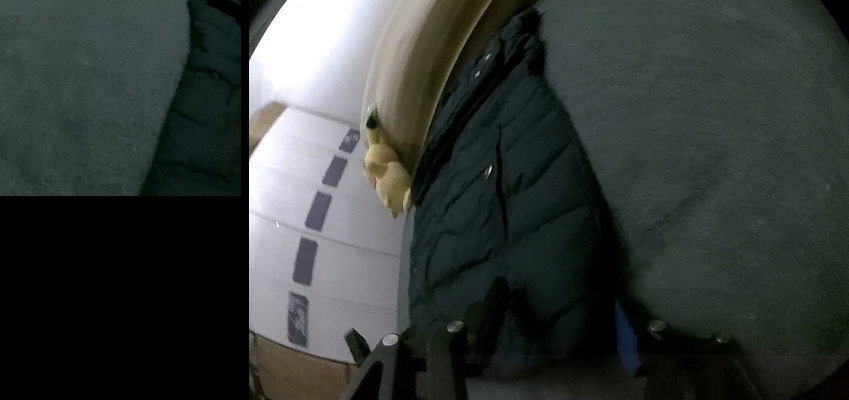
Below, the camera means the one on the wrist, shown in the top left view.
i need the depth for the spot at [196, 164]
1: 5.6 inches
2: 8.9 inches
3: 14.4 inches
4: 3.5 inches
1
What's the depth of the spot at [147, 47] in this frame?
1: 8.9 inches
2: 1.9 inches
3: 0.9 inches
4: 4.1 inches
1
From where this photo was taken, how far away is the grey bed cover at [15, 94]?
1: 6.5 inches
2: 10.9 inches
1
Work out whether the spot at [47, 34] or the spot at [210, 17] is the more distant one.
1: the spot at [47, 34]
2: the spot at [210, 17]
2
